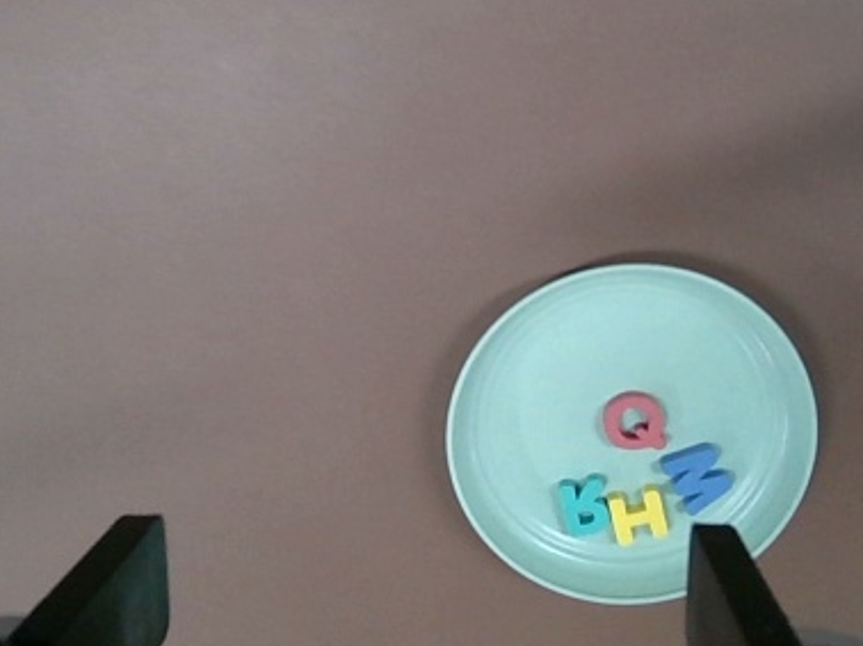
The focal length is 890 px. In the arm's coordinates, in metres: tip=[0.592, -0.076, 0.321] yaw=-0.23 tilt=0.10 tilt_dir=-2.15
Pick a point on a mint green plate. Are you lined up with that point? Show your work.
Mint green plate: at (665, 332)
Where the gripper would land: (488, 240)
Offset right in the image ≈ 0.098 m
Offset up in the image ≈ -0.053 m
Image right, in the arm's axes = (cos(yaw), sin(yaw)) = (cos(-0.23), sin(-0.23)) = (0.974, -0.228)
Image up, in the arm's axes = (-sin(yaw), cos(yaw)) = (0.228, 0.974)
Move = offset right × image right + offset up × image up = 0.098 × (0.974, -0.228) + (-0.053) × (0.228, 0.974) = (0.083, -0.074) m
Goal = tip + move = (0.592, -0.076) + (0.083, -0.074) = (0.675, -0.150) m
Length of the move = √(0.083² + (-0.074)²) = 0.111 m
Lined up (within 0.02 m)? 0.111 ≥ 0.02, so no
